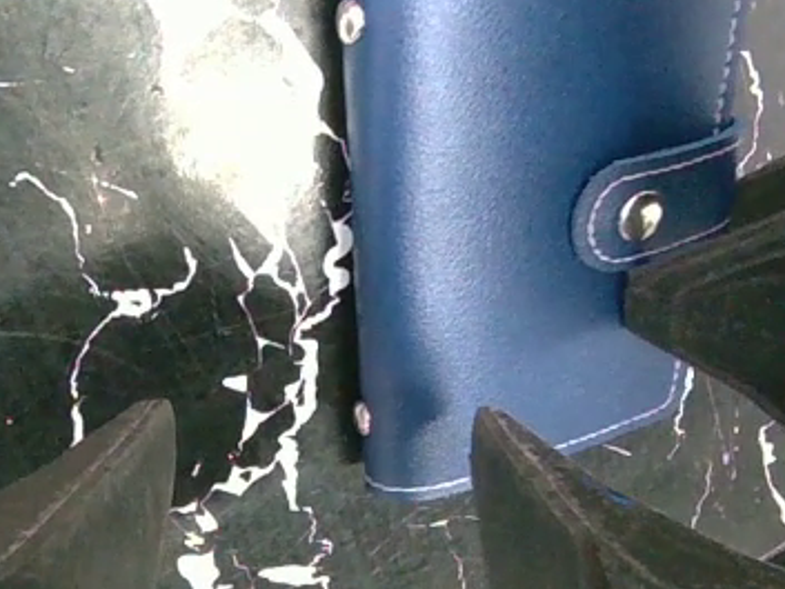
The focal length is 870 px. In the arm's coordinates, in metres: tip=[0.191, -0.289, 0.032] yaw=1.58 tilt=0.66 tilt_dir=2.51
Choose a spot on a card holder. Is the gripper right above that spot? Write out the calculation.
Card holder: at (541, 45)
Going straight down, the gripper lands at: (279, 385)
Offset right in the image ≈ 0.038 m
Offset up in the image ≈ 0.063 m
Image right, in the arm's axes = (cos(yaw), sin(yaw)) = (cos(1.58), sin(1.58)) = (-0.009, 1.000)
Image up, in the arm's axes = (-sin(yaw), cos(yaw)) = (-1.000, -0.009)
Move = offset right × image right + offset up × image up = 0.038 × (-0.009, 1.000) + 0.063 × (-1.000, -0.009) = (-0.063, 0.037) m
New position = tip + move = (0.191, -0.289) + (-0.063, 0.037) = (0.128, -0.252) m
Length of the move = √((-0.063)² + 0.037²) = 0.073 m
Lined up (within 0.02 m)? 0.073 ≥ 0.02, so no
